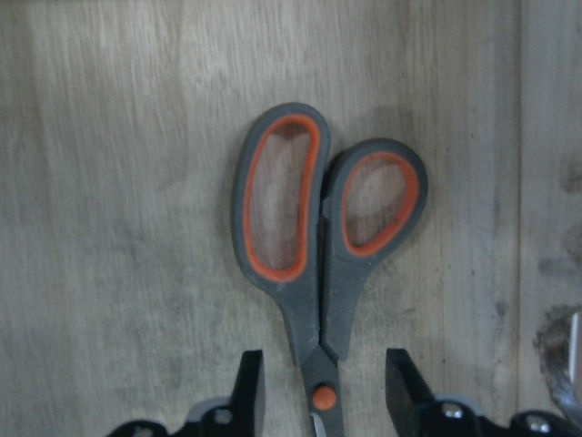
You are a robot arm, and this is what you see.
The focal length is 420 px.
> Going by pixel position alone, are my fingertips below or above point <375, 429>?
above
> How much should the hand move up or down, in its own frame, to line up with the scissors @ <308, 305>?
up by 22 mm
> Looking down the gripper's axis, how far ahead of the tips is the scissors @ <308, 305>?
12 mm
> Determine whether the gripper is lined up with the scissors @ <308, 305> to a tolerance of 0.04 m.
yes
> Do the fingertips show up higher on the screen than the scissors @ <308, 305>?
no
